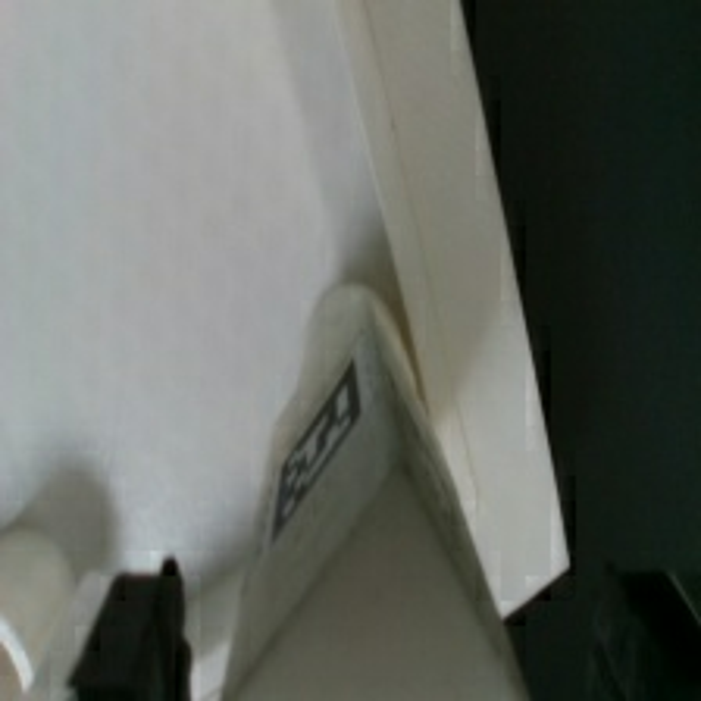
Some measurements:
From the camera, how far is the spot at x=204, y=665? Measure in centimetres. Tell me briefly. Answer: 14.5 cm from the camera.
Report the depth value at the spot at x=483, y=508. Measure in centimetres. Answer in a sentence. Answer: That's 13.5 cm.
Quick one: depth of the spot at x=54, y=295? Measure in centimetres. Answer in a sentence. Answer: It's 15.0 cm away.
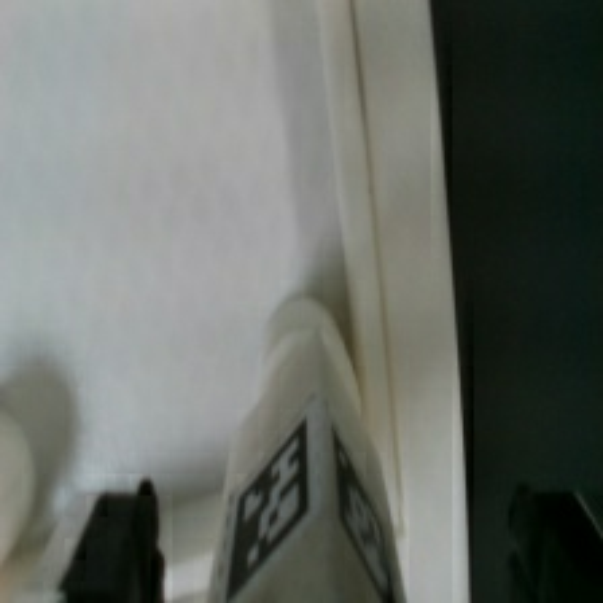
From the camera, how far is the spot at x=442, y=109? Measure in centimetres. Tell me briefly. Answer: 15.0 cm from the camera.
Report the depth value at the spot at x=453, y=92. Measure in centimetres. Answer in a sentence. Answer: That's 14.9 cm.
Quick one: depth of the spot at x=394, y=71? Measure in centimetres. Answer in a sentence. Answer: It's 12.0 cm away.
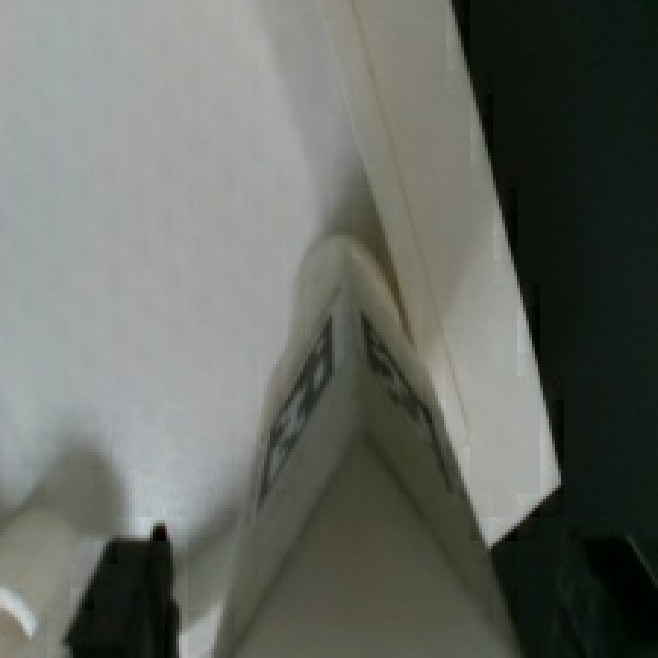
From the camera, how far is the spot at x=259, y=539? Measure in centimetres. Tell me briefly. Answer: 7.3 cm from the camera.
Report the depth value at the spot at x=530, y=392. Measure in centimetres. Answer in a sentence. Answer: That's 12.7 cm.
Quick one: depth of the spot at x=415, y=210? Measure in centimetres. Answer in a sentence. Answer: It's 11.9 cm away.
